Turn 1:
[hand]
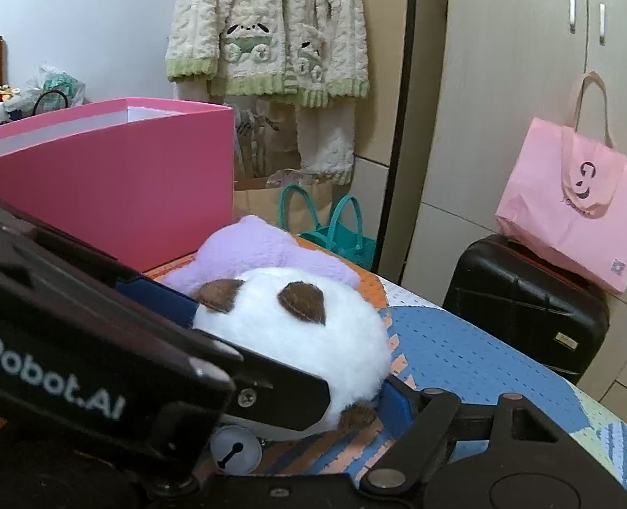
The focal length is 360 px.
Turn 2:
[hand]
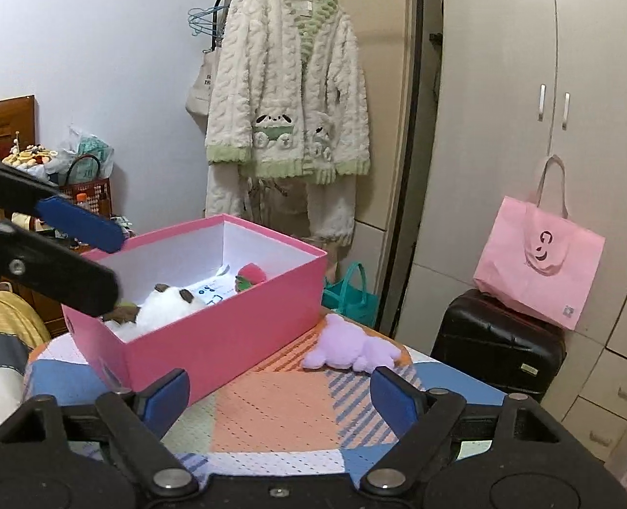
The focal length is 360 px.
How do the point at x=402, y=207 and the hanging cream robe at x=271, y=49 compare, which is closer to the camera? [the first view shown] the hanging cream robe at x=271, y=49
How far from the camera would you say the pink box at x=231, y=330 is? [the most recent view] 34.3 centimeters
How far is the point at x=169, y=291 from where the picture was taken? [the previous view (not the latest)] 14.3 centimeters
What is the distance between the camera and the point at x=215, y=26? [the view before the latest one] 69.5 centimeters
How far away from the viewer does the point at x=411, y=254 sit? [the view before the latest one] 99.0 centimeters
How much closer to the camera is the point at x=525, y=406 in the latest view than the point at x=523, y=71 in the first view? 54.9 centimeters
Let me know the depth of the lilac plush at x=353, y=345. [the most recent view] 40.7 centimeters
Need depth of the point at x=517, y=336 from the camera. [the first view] 59.9 centimeters
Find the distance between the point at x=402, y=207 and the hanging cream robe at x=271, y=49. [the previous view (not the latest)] 61.1 centimeters
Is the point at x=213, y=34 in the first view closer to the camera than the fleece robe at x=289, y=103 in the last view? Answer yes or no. yes
